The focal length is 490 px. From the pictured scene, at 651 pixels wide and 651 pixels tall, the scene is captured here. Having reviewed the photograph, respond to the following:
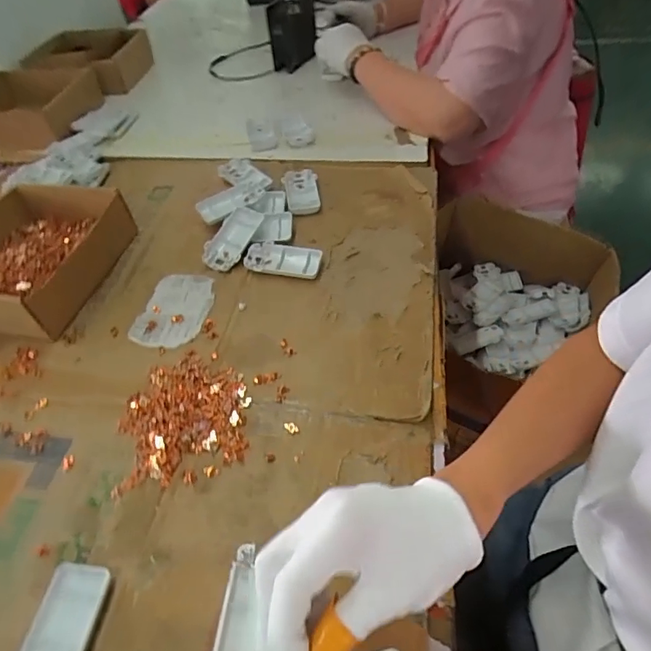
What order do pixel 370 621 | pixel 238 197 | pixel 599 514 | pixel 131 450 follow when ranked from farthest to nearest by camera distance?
pixel 238 197
pixel 131 450
pixel 599 514
pixel 370 621

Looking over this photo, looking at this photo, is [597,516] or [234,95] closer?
[597,516]

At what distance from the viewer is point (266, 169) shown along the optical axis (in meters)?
0.761

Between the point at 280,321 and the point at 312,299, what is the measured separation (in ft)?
0.162

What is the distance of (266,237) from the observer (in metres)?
0.661

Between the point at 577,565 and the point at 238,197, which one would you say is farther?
the point at 238,197

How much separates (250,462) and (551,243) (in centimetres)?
71.8

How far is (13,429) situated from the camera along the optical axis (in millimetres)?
483

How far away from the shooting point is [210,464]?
0.450 metres

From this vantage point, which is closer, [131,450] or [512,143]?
[131,450]

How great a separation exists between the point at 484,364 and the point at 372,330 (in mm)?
363

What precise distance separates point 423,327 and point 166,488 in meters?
0.311

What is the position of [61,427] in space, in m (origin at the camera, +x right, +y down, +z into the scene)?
(-0.264, 0.102, 0.485)

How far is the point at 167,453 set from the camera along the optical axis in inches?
17.96

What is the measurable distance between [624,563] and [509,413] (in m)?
0.122

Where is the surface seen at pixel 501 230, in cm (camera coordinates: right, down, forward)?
(32.0, -17.3, 88.7)

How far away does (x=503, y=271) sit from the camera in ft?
3.092

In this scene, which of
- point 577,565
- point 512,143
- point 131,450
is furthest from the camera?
point 512,143

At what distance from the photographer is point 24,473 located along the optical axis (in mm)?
453

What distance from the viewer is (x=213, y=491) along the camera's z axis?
0.435 metres

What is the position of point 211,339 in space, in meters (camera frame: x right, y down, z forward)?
(-0.128, 0.016, 0.545)

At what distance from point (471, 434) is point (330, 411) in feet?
1.398

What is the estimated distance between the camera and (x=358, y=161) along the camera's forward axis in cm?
74.6
